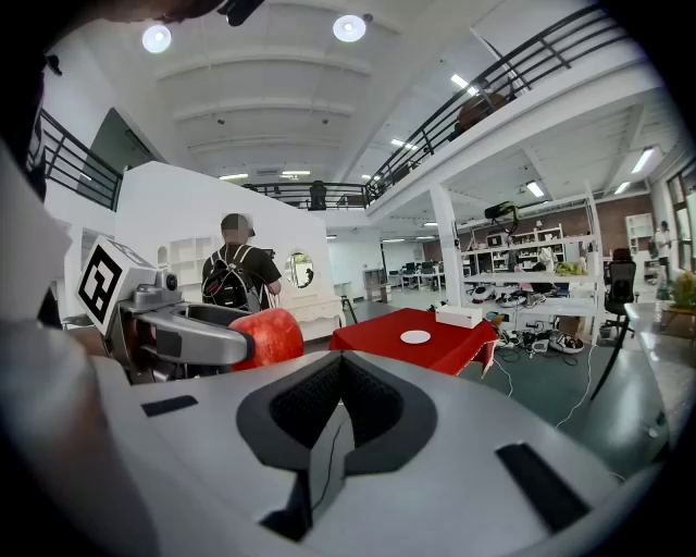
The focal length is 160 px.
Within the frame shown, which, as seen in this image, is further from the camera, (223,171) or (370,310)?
(223,171)

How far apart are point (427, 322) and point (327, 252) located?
2097mm

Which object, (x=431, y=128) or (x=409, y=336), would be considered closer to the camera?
(x=409, y=336)

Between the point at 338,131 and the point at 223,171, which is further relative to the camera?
the point at 223,171

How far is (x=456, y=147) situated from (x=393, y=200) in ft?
6.183

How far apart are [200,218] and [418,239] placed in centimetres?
809.8

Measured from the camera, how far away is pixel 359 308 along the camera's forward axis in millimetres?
4876

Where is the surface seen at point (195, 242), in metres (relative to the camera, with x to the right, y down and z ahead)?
(-2.139, -0.443, 1.845)

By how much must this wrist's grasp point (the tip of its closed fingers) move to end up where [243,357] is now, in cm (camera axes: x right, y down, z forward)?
(-7.0, 1.1, -0.2)

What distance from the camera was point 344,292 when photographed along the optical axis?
5.397m

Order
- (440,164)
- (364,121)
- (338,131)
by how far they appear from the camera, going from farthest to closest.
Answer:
(338,131), (364,121), (440,164)

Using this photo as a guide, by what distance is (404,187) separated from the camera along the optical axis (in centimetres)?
309.1

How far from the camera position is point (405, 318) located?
3.791 feet

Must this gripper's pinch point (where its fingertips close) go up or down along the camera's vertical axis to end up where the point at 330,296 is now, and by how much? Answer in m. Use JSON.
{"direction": "down", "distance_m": 0.338}

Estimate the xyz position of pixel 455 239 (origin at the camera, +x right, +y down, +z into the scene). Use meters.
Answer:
(1.780, -0.539, 2.350)

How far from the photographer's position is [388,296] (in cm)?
580.0

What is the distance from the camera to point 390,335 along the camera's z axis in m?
0.915

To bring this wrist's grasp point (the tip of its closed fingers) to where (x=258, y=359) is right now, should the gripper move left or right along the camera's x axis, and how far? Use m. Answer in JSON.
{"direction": "left", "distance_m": 0.065}

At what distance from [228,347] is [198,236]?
2.728 meters

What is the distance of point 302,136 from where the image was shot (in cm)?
475.4

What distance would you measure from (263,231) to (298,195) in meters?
2.626

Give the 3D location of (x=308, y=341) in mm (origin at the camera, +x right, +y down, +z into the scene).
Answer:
(-630, 1160, 2652)

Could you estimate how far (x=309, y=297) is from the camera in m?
2.579

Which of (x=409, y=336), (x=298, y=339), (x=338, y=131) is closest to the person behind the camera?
(x=298, y=339)

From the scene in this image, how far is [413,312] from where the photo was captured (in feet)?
4.070

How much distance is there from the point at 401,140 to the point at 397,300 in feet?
19.791

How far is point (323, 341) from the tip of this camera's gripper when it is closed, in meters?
2.836
